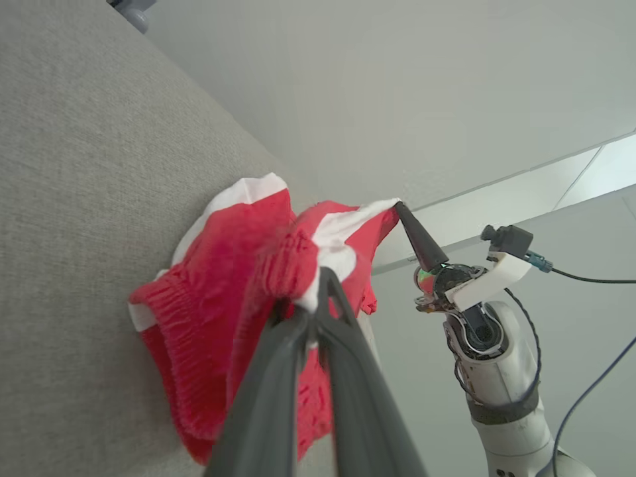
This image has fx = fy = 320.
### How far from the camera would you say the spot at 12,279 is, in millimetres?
Roughly 125 mm.

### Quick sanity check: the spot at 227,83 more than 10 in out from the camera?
Yep.

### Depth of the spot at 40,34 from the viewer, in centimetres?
Roughly 18.7 cm.

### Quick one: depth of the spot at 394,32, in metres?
Roughly 0.634 m.

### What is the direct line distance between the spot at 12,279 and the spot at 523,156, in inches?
Roughly 53.0 in.

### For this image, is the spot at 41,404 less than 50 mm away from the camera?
Nope.

